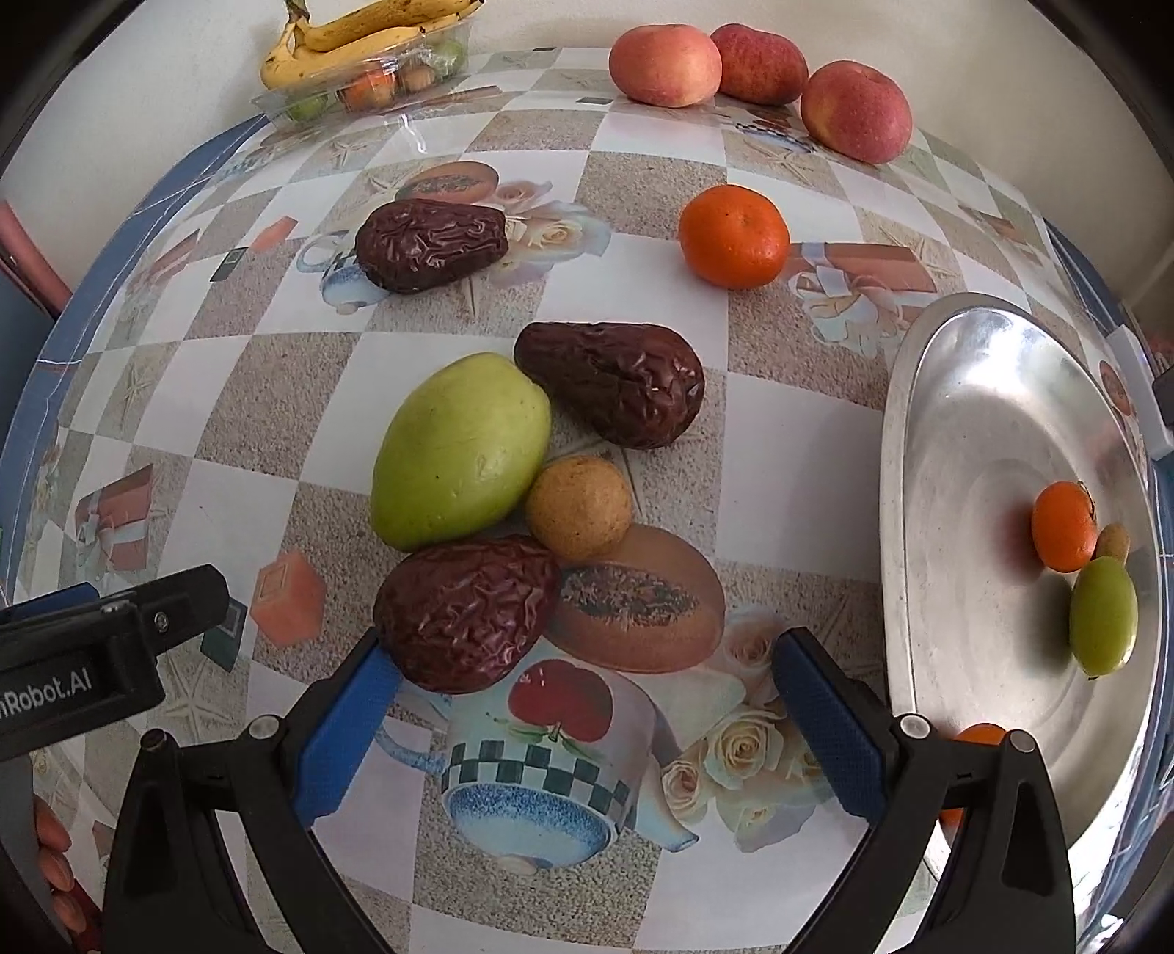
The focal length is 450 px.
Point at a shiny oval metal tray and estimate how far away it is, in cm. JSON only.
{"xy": [954, 456], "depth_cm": 12.6}
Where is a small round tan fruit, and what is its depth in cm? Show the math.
Position in the image: (579, 505)
Opposite edges: (527, 524), (629, 491)
Apparent size = √((629 - 527)² + (524 - 491)²) = 107 px
Physical size ≈ 2.5 cm
Distance = focal length · physical size / apparent size = 450 · 2.5 / 107 = 10.5 cm
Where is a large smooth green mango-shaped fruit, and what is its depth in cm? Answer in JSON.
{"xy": [459, 461], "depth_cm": 9.4}
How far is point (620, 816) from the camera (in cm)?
9.7
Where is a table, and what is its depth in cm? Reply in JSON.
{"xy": [793, 456], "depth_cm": 12.7}
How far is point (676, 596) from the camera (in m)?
0.116
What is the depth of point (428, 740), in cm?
10.4
